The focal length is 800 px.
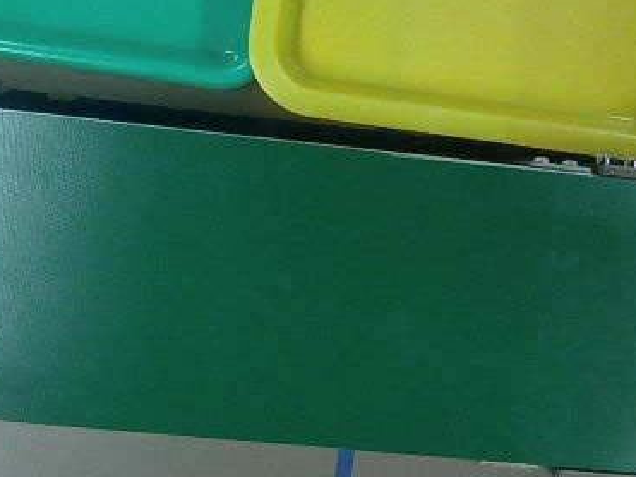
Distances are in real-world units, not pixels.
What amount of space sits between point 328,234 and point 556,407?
0.146m

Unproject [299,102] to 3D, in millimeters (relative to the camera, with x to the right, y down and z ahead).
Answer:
(-10, -71, 415)

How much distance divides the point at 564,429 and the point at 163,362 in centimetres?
20.4

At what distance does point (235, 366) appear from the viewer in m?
0.391

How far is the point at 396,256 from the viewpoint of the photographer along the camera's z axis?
39.2 cm

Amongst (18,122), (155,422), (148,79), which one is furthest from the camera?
(148,79)

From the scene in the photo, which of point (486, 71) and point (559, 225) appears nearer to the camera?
point (559, 225)

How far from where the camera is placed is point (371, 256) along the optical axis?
391 mm

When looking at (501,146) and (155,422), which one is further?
(501,146)

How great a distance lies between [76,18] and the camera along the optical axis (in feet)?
1.395

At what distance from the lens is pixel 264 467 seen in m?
0.467

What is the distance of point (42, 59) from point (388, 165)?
186mm

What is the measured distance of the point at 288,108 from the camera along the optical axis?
41.6 cm

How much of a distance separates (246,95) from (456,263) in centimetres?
14.9

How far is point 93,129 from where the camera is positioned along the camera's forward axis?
371mm

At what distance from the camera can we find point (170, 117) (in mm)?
439

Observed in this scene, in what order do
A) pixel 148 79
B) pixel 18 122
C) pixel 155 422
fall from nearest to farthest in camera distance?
pixel 18 122
pixel 155 422
pixel 148 79

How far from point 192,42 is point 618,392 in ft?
0.945

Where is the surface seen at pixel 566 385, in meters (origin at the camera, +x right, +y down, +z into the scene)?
(0.125, 0.074, 0.408)

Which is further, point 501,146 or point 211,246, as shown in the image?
point 501,146

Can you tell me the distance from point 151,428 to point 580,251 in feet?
0.750

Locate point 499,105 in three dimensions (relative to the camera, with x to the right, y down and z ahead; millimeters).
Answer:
(101, -74, 448)

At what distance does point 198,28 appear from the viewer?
0.432 m
